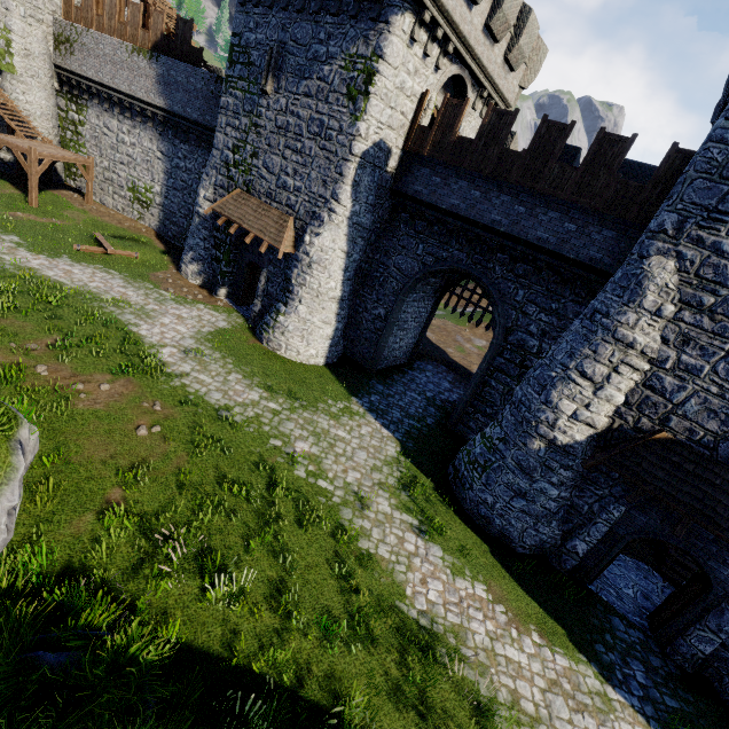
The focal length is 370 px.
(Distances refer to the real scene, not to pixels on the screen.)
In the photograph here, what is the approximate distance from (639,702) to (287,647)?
27.5ft

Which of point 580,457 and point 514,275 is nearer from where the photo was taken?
point 580,457

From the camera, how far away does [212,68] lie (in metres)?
24.7

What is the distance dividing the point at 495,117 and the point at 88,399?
54.1 ft

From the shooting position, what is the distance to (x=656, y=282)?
9.20m

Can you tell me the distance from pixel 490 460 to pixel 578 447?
2606mm

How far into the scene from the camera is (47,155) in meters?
21.2

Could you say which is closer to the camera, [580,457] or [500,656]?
[500,656]

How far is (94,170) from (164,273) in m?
13.0

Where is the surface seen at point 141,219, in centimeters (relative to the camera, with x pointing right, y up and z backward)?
(-1563, 1016, -2570)

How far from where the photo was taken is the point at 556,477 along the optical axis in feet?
35.8

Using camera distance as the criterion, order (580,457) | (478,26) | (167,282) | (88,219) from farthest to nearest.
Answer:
1. (88,219)
2. (167,282)
3. (478,26)
4. (580,457)

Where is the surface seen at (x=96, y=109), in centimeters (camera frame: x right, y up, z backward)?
(-1799, 1713, -2464)

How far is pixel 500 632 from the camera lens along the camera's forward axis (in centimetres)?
891

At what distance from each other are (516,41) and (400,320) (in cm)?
1328

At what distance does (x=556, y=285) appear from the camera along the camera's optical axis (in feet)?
44.1

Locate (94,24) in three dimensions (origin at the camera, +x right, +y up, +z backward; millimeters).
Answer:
(-17000, 21394, -23093)

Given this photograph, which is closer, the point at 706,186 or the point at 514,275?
the point at 706,186

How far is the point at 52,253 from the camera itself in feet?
59.0

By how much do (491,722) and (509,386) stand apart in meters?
10.6

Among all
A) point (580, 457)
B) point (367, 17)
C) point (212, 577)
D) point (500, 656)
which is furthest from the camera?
point (367, 17)

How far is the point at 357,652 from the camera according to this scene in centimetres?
741

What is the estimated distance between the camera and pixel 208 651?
656cm
